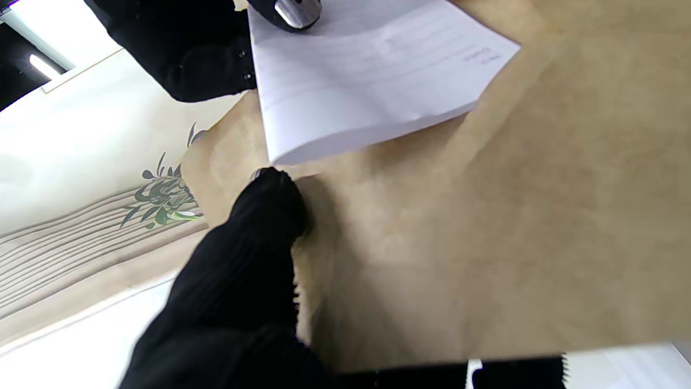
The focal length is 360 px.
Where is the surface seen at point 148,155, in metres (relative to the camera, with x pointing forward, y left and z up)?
(0.835, 0.476, 0.095)

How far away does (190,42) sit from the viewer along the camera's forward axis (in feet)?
0.493

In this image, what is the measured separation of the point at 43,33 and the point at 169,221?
3.704 metres

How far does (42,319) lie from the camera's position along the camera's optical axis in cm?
57.9

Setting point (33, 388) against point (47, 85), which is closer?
point (33, 388)

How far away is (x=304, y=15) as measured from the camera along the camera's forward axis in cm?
12.9

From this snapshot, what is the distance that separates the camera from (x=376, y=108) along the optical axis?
0.104 metres

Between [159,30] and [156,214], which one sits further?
[156,214]

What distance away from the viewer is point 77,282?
61.2 cm

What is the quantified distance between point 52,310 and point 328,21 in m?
0.720

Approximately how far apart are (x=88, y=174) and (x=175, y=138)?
222mm

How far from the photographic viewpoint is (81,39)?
315.5 centimetres

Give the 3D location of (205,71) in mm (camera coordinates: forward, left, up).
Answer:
(144, 58, 51)

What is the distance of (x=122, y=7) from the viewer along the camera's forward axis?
5.41 inches

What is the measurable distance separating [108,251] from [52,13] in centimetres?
353.2

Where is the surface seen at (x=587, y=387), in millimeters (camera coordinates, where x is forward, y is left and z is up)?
(416, -275, -219)

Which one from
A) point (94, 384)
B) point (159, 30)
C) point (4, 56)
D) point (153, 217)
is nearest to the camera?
point (159, 30)

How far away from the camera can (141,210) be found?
714 mm

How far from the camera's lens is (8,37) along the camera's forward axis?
3032mm

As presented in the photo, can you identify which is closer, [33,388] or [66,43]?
[33,388]

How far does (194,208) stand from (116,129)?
40.4 cm

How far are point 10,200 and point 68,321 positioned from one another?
17.41 inches

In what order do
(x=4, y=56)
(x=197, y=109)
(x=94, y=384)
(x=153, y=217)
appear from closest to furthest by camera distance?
(x=94, y=384)
(x=153, y=217)
(x=197, y=109)
(x=4, y=56)
